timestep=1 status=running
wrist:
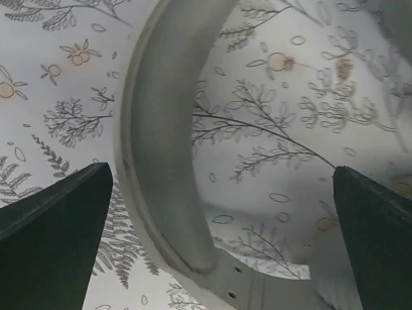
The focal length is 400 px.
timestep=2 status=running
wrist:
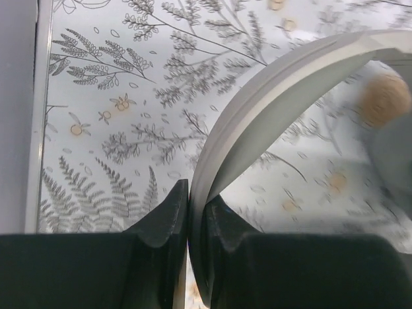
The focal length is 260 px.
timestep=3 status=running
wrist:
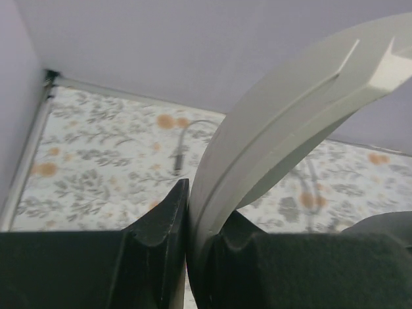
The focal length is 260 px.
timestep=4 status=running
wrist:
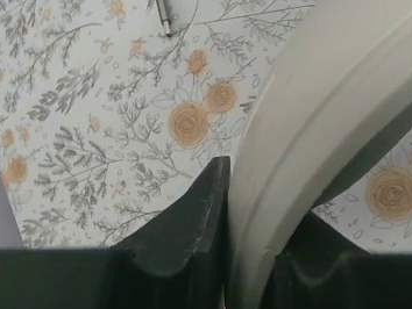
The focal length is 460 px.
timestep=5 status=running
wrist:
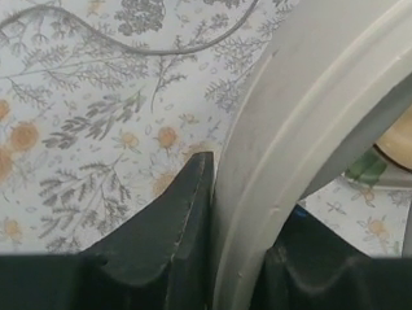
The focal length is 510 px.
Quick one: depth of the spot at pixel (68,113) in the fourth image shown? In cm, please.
It's roughly 47.9 cm from the lens.

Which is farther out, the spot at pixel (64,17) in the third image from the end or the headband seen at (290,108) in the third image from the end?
The spot at pixel (64,17) in the third image from the end is further.

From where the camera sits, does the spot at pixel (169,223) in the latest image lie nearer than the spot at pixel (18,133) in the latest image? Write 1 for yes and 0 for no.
1

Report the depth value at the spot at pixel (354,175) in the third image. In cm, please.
70.6 cm from the camera.

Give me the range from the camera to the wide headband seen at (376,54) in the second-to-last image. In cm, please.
That's 7.0 cm.

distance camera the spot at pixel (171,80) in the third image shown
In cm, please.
Looks like 57.1 cm.

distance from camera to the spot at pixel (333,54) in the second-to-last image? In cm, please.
Approximately 7.9 cm.

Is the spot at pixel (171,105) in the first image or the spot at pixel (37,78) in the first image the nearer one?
The spot at pixel (171,105) in the first image is closer.

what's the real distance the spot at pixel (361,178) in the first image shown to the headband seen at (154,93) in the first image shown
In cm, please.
Roughly 8.2 cm.

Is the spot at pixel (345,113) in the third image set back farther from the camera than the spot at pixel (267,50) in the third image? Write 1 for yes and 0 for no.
0

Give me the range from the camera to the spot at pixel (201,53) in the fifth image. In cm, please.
Estimated at 52.5 cm.

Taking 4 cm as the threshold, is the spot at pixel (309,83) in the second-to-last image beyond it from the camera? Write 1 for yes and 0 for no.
1

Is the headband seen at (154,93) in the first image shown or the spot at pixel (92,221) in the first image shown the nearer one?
The nearer one is the spot at pixel (92,221) in the first image shown.

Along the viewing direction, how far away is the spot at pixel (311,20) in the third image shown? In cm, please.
Approximately 43.1 cm.

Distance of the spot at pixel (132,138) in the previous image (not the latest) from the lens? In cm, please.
The spot at pixel (132,138) in the previous image (not the latest) sits about 44.1 cm away.

